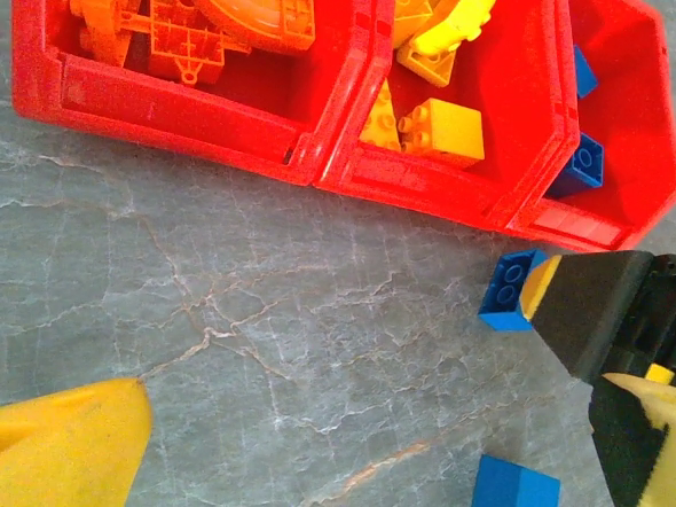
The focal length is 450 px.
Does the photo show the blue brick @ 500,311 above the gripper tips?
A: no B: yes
B
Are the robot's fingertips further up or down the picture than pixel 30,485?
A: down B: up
B
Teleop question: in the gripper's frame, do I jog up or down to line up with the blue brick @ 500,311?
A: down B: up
A
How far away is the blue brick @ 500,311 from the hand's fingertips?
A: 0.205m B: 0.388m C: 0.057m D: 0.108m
A
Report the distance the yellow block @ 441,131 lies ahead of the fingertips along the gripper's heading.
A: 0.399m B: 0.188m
B
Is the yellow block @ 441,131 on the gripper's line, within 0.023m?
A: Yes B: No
B
